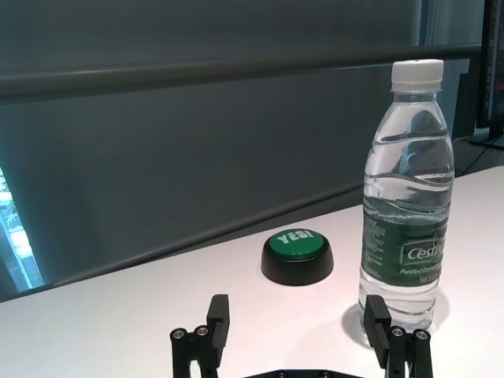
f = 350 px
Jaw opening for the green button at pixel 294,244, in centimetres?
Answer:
approx. 6.1 cm
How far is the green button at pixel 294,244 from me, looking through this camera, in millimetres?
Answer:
approx. 393 mm
